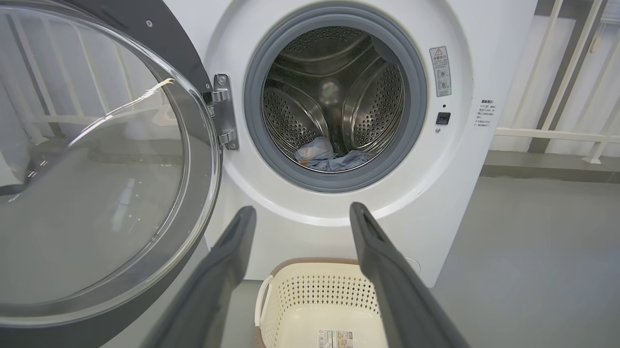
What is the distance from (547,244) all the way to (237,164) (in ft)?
3.385

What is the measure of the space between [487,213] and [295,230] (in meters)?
0.847

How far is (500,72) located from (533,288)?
2.034ft

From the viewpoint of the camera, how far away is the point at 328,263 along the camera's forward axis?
533mm

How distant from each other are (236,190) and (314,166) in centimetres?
22.4

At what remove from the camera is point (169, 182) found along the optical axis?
323mm

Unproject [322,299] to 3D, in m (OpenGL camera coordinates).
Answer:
(0.034, -0.313, -0.564)

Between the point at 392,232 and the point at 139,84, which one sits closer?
the point at 139,84

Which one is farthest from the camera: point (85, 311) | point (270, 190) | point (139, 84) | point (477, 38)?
point (270, 190)

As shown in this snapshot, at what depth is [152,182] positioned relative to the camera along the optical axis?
0.980 ft

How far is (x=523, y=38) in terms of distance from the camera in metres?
0.340

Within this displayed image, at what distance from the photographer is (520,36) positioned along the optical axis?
33.9 centimetres

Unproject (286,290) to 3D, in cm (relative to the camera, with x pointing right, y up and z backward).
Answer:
(-4.8, -27.6, -53.7)

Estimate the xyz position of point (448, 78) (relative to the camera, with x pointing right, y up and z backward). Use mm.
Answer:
(235, 154, -388)

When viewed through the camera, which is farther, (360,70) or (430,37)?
(360,70)

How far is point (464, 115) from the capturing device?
0.405m

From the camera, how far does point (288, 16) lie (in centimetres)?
36.1

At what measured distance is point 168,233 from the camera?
0.317 m

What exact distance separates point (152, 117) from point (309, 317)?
0.522 metres

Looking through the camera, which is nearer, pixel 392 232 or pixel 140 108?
pixel 140 108

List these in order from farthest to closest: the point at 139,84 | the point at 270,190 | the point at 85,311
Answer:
the point at 270,190
the point at 139,84
the point at 85,311

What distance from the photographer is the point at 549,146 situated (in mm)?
1295

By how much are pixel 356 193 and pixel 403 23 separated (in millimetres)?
315
